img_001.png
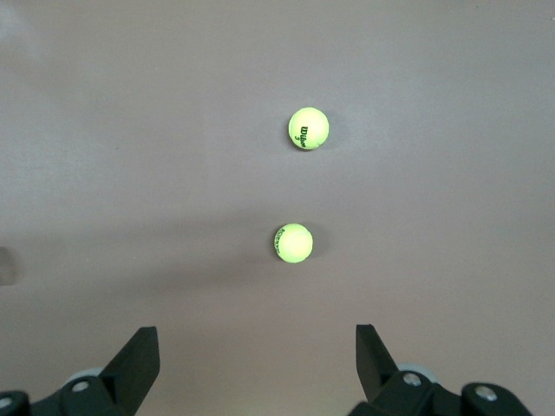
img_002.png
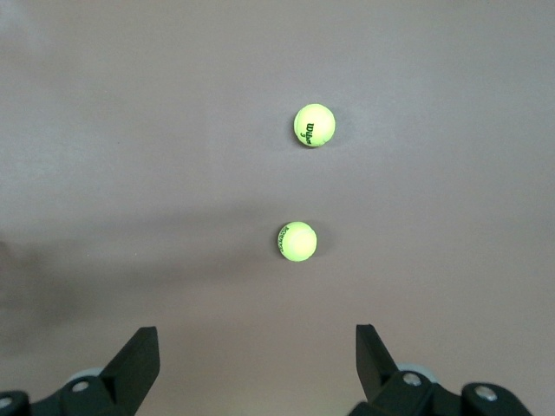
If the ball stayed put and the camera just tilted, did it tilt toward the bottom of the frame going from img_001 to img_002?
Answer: no
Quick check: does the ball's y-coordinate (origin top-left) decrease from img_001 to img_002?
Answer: no
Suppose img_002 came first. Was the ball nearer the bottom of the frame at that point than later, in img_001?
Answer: yes
